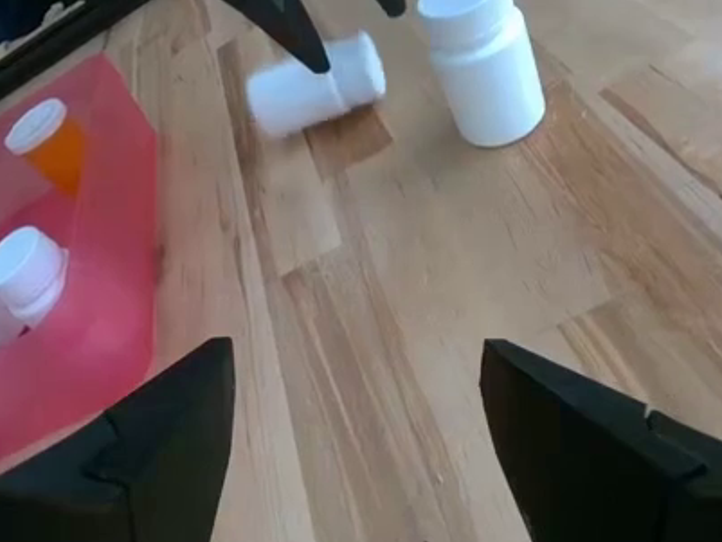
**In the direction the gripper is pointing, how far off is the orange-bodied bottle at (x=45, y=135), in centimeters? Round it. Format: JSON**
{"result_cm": 28}

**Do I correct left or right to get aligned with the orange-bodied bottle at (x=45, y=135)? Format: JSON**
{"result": "left"}

